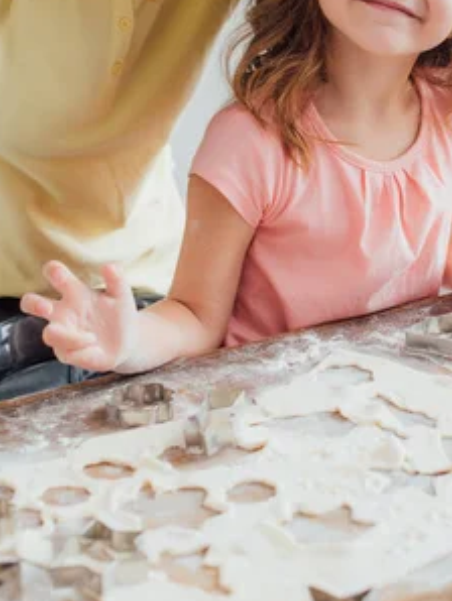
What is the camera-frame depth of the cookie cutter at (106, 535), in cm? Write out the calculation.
Opposite edges: (81, 534), (136, 547)
Real size parallel to the image plane ≈ 3.7 cm
Size in pixels = √((136 − 81)² + (547 − 534)²) = 57 px
Focal length ≈ 1470 px
Distance from the camera = focal length × real size / size in pixels = 1470 × 3.7 / 57 = 95.4 cm
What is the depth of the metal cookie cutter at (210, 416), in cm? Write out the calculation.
Opposite edges: (215, 387), (215, 454)
Real size parallel to the image plane ≈ 5.1 cm
Size in pixels = 454 − 387 = 67 px
Distance from the camera = focal length × real size / size in pixels = 1470 × 5.1 / 67 = 111.9 cm
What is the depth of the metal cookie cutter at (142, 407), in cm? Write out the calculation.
Opposite edges: (105, 405), (172, 405)
Real size parallel to the image plane ≈ 5.2 cm
Size in pixels = 172 − 105 = 67 px
Distance from the camera = focal length × real size / size in pixels = 1470 × 5.2 / 67 = 114.1 cm
